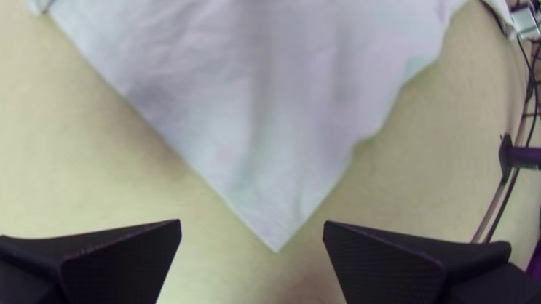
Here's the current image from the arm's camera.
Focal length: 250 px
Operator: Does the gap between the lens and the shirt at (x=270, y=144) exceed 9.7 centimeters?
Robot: Yes
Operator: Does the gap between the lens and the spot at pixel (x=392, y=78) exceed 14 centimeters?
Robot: Yes
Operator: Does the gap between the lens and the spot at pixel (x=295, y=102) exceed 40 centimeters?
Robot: No
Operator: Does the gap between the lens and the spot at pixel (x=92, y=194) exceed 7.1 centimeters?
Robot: Yes
